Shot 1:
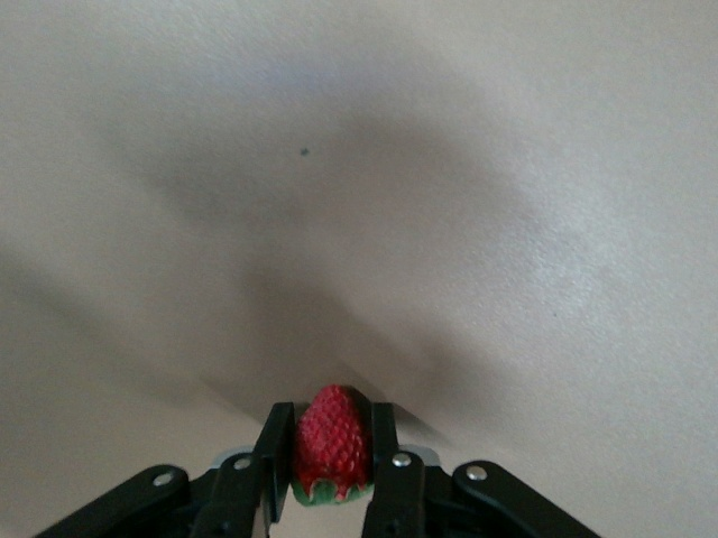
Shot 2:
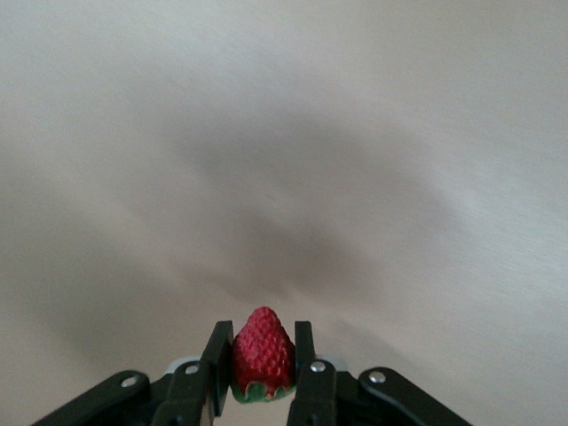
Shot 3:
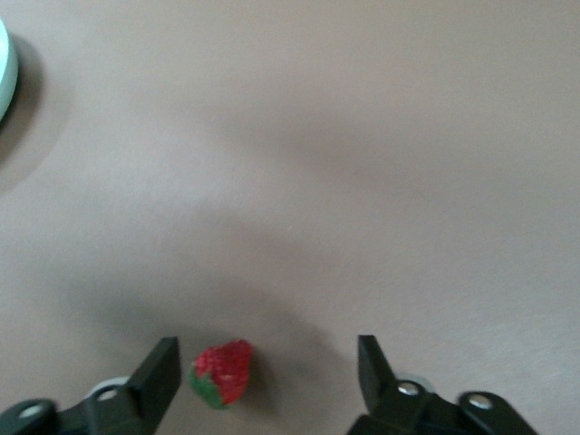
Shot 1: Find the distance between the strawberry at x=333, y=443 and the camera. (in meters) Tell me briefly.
The camera depth at the strawberry at x=333, y=443 is 0.138 m.
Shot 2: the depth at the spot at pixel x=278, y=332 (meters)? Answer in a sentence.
The spot at pixel x=278, y=332 is at a depth of 0.145 m.
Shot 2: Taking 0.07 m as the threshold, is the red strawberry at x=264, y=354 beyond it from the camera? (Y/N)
Y
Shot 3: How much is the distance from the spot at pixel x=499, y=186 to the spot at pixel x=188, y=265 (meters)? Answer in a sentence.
From the spot at pixel x=499, y=186 to the spot at pixel x=188, y=265 it is 0.202 m.
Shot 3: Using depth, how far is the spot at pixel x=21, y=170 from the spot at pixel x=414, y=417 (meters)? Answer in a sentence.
The distance from the spot at pixel x=21, y=170 to the spot at pixel x=414, y=417 is 0.327 m.
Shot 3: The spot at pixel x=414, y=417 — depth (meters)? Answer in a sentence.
The distance from the camera to the spot at pixel x=414, y=417 is 0.095 m.
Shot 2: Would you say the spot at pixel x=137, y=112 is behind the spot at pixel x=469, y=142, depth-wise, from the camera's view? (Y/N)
Y
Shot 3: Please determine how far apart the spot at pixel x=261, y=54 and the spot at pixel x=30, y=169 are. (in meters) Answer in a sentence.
The 3D distance between the spot at pixel x=261, y=54 and the spot at pixel x=30, y=169 comes to 0.207 m.
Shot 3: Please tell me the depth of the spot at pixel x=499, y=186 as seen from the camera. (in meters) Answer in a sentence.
Along the camera's viewing axis, the spot at pixel x=499, y=186 is 0.214 m out.
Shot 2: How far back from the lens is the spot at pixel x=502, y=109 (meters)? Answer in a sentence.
The estimated depth of the spot at pixel x=502, y=109 from the camera is 0.165 m.
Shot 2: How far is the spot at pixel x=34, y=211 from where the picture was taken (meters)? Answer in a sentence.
The image puts the spot at pixel x=34, y=211 at a depth of 0.254 m.
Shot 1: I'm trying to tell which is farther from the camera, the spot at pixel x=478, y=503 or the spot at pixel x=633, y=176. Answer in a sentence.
Measured from the camera, the farther of the spot at pixel x=478, y=503 and the spot at pixel x=633, y=176 is the spot at pixel x=633, y=176.
